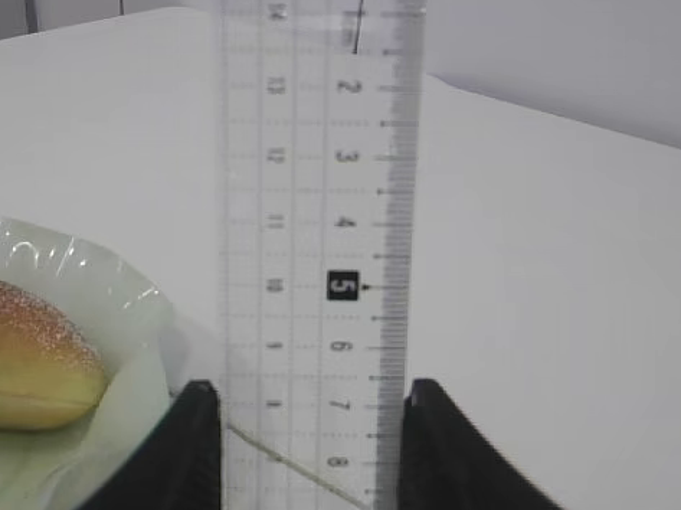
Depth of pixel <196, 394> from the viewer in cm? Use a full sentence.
From the look of it, pixel <196, 394> is 11.0 centimeters from the camera.

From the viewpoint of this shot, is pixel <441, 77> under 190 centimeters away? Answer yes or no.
Yes

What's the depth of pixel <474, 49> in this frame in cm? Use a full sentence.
The depth of pixel <474, 49> is 82.8 centimeters.

